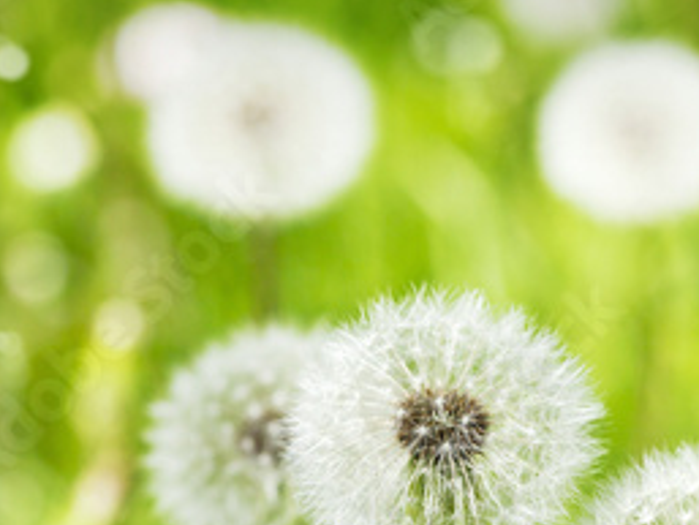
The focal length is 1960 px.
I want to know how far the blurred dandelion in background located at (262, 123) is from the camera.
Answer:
~45.5 centimetres
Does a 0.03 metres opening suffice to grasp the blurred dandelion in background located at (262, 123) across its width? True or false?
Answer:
False
